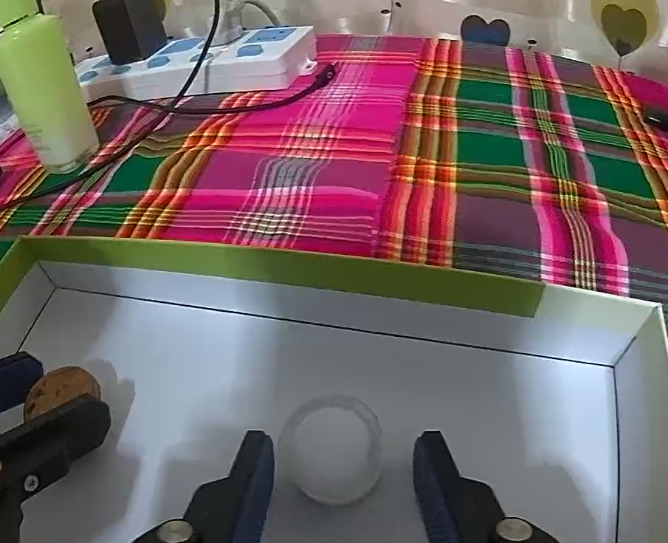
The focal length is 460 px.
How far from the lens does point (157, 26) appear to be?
0.33m

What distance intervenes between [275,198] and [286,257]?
8.0 centimetres

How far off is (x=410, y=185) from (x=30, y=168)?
0.924ft

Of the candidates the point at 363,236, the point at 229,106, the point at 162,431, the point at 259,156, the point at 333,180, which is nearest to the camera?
the point at 162,431

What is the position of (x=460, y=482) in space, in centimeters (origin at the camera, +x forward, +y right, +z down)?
(8.8, 2.8, 4.5)

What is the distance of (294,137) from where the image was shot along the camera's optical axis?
24.8cm

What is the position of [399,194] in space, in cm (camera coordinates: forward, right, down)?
(20.1, 2.9, -3.5)

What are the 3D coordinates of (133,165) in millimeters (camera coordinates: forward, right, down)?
(252, -121, -67)

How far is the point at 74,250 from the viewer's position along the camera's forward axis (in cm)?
16.0

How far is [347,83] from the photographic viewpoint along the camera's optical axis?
294 millimetres

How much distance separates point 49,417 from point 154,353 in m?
0.05

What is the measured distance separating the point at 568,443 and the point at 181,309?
144mm

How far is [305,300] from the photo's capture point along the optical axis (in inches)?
5.80

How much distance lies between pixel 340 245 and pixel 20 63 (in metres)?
0.23

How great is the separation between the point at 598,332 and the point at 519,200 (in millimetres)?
90

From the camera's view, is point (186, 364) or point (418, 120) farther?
point (418, 120)

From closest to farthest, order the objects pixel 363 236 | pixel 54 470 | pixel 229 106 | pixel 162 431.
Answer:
1. pixel 54 470
2. pixel 162 431
3. pixel 363 236
4. pixel 229 106

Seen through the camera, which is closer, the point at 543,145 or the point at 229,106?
the point at 543,145

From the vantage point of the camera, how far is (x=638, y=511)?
0.292ft

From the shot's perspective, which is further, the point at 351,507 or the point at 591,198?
the point at 591,198

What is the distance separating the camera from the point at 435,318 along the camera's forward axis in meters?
0.14

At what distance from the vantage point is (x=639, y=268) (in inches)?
6.42

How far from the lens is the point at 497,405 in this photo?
12.9 cm
